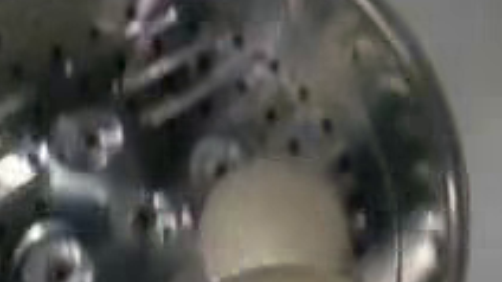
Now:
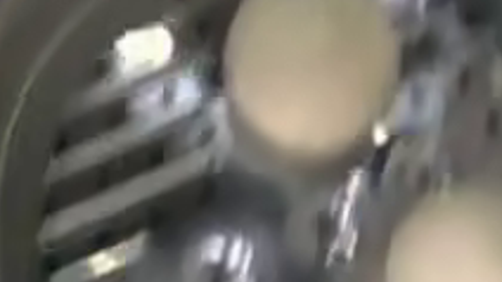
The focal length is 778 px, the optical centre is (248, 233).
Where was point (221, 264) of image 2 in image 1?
[62, 262]
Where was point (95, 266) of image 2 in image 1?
out of view
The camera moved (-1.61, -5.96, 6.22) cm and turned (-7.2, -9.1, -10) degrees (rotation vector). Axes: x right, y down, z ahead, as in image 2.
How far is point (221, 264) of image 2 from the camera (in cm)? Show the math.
Same point in image 1: (62, 262)
Lens distortion: small
With the camera's turn undone = (62, 262) rotated by (7.2, 9.1, 10) degrees = (194, 143)
Parallax in y = 143 - 264 = -121 px
Pixels from centre = 143 - 233 = -90 px
Depth = (focal length * move down - pixels from centre * move ahead) / parallax = (778 * (-5.96) - (-90) * 6.22) / (-121) = (-4636.88 - (-559.8)) / (-121) = -4077.08 / (-121) = 33.7 cm
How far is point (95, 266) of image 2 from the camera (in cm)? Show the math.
Same point in image 1: out of view, so can't triangulate
Depth ~ 33.5 cm
